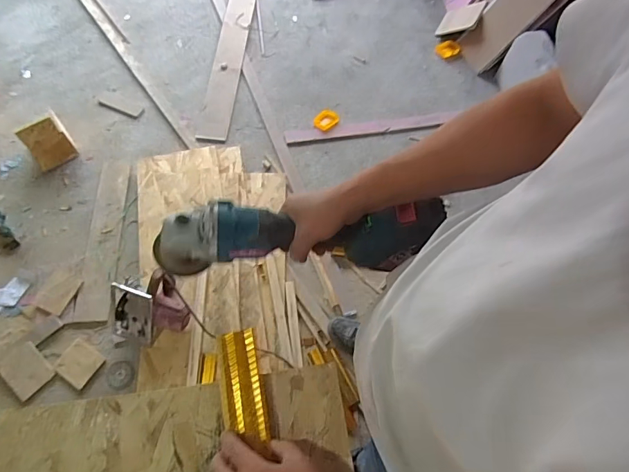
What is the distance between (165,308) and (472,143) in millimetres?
1055

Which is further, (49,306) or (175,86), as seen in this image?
(175,86)

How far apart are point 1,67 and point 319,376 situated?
2161 millimetres

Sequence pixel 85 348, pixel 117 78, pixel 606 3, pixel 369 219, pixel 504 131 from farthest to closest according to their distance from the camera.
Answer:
1. pixel 117 78
2. pixel 85 348
3. pixel 369 219
4. pixel 504 131
5. pixel 606 3

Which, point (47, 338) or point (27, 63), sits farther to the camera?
point (27, 63)

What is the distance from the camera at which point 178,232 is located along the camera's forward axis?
505 mm

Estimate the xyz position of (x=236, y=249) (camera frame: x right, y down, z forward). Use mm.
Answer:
(-96, 16, 499)

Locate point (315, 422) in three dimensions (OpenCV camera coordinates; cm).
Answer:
(0.0, 23.3, 51.3)

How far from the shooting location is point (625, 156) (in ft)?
0.66

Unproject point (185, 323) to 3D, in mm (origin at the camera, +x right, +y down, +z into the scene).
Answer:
(-398, 270, 1251)

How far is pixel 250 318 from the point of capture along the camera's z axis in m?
1.35

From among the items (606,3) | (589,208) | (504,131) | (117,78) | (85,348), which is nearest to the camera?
(589,208)

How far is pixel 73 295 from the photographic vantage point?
1.37m

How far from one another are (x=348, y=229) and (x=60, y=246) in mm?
1331

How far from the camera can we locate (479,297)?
25.7 cm

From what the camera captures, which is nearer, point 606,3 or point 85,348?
point 606,3

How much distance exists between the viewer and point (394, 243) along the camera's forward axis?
1.706 feet

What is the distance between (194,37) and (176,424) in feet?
6.34

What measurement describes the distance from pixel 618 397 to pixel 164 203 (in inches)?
59.78

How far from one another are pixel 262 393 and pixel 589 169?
430 millimetres

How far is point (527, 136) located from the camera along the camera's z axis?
0.39m

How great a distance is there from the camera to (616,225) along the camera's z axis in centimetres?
19.0

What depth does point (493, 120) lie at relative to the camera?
0.40 meters
